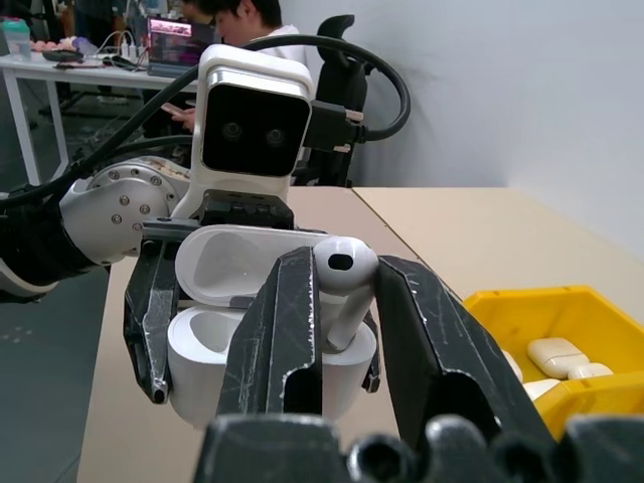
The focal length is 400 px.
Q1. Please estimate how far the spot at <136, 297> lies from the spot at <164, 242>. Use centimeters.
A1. 3.0 cm

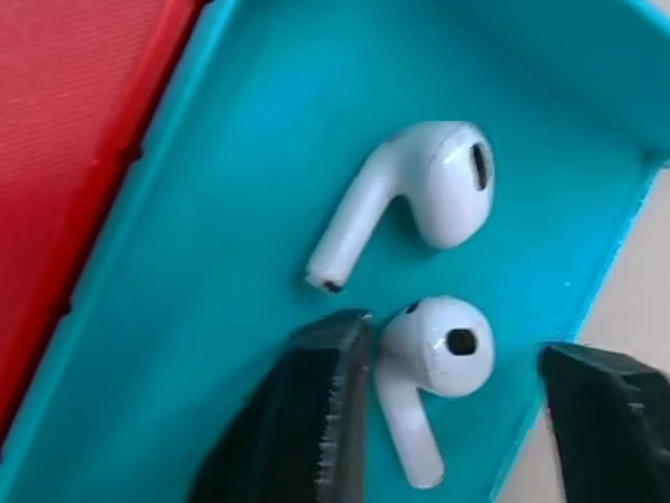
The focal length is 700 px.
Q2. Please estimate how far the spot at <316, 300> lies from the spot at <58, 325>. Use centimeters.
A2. 3.6 cm

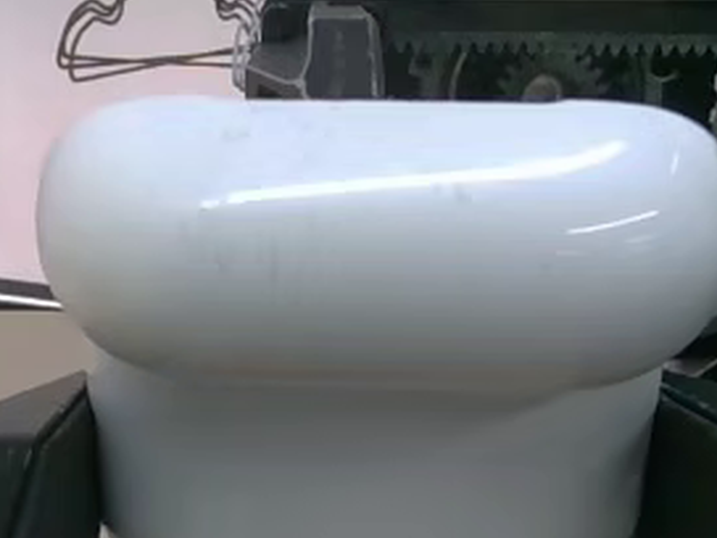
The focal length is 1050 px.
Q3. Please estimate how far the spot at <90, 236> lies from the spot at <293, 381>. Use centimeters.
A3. 1.9 cm

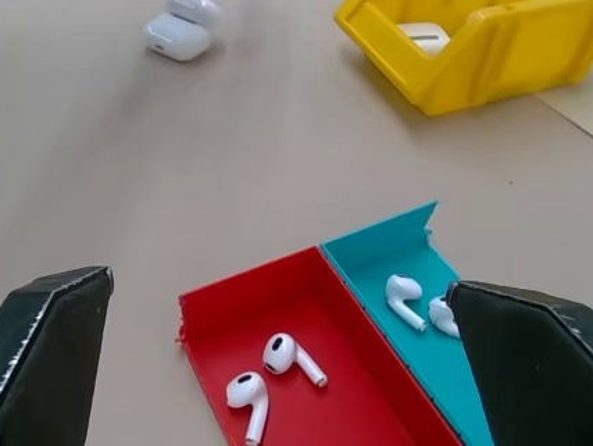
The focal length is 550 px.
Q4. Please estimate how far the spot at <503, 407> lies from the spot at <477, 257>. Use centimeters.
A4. 22.5 cm

